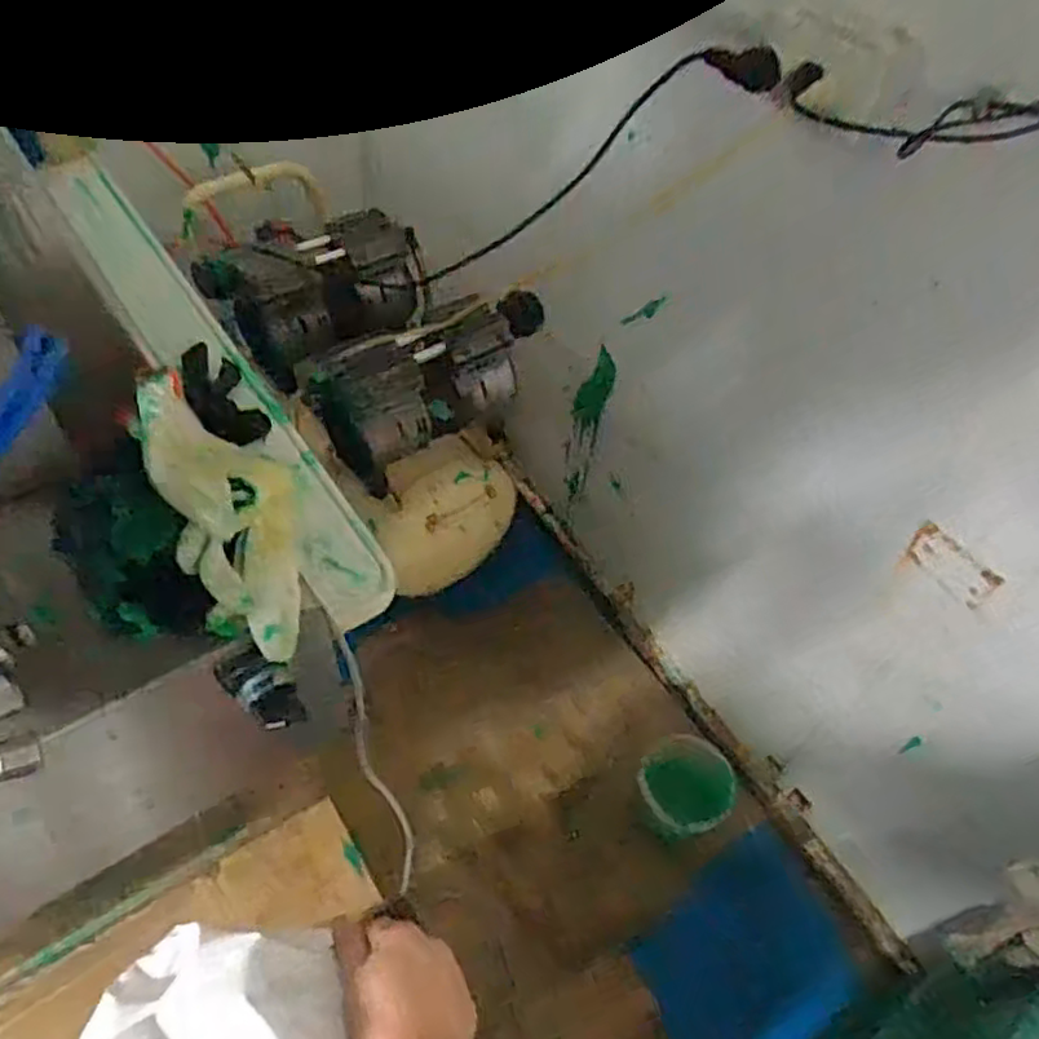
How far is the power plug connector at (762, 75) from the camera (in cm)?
67.8
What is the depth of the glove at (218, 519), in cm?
36.6
